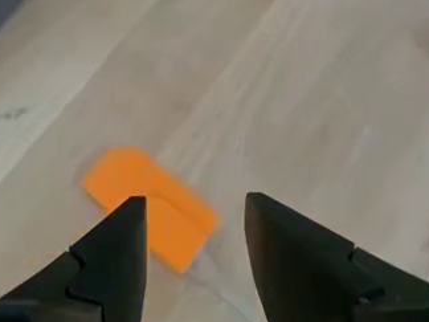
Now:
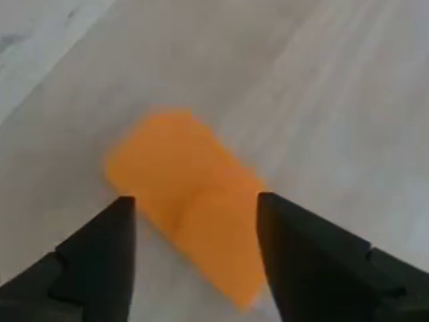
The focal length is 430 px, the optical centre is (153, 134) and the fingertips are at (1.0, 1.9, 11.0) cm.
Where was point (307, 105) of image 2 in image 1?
[216, 140]
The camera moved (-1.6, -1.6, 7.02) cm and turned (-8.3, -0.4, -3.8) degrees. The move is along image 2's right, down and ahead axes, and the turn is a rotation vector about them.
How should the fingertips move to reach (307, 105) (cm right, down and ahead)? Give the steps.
Match in image 1: (216, 140)
Lens distortion: small
With the camera's turn undone = (216, 140) rotated by (8.3, 0.4, 3.8) degrees = (221, 82)
Disparity in x = 221 - 307 = -86 px
Pixels from centre = 221 - 153 = 68 px
Depth = (focal length · move right - pixels from centre · move ahead) / disparity = (430 · (-1.6) - 68 · 7.02) / (-86) = (-688 - 477.36) / (-86) = -1165.36 / (-86) = 13.6 cm
Right of the camera = (x - centre x) · depth / focal length = (307 - 153) · 13.6 / 430 = 4.9 cm
Down from the camera = (y - centre y) · depth / focal length = (105 - 134) · 13.6 / 430 = -0.9 cm
Offset = (right, down, depth) - fingertips = (4.9, -0.9, 13.6) - (1.0, 1.9, 11.0) = (3.9, -2.8, 2.6) cm
Would closing now pinch that exact spot? no
